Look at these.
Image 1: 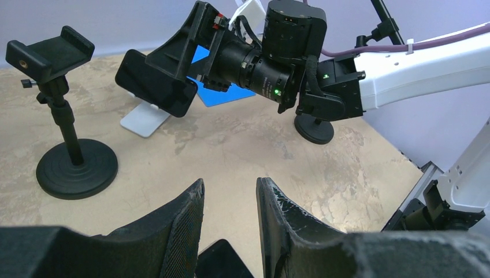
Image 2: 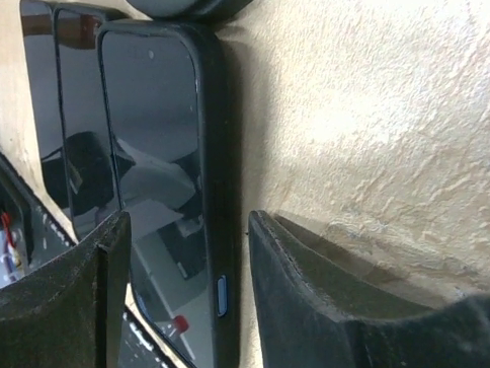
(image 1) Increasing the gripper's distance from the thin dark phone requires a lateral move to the right.
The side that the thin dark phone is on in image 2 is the left.
